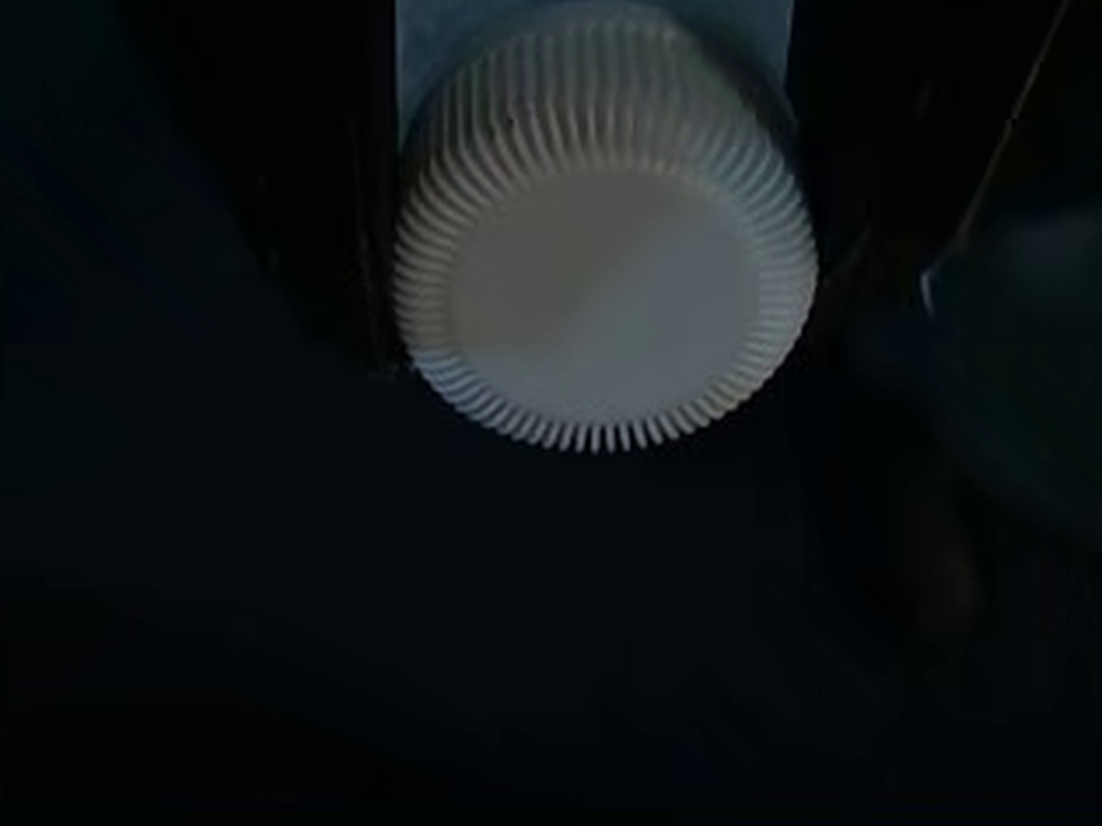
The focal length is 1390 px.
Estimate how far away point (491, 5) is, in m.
0.090
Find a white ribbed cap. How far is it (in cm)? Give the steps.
Position in the image: (606, 225)
Endpoints: (397, 224), (809, 224)
Size in pixels = 809 - 397 = 412 px
Physical size ≈ 2.5 cm
Depth = focal length * physical size / size in pixels = 1390 * 2.5 / 412 = 8.4 cm
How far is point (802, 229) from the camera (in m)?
0.085
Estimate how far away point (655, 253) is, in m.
0.083
